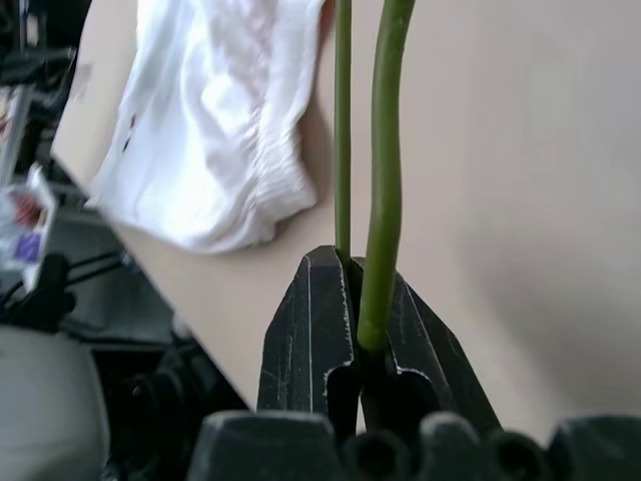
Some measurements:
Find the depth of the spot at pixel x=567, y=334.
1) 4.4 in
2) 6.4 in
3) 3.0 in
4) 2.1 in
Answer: 1
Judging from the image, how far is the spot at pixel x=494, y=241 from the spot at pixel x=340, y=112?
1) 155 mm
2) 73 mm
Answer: 2
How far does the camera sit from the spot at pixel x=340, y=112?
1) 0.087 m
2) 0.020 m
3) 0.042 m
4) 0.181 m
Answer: 1
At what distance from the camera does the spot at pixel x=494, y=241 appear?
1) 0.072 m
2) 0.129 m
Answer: 2
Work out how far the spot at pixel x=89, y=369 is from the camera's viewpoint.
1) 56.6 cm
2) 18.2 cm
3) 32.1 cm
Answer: 3
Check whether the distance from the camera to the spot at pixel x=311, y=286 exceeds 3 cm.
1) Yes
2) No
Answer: 1
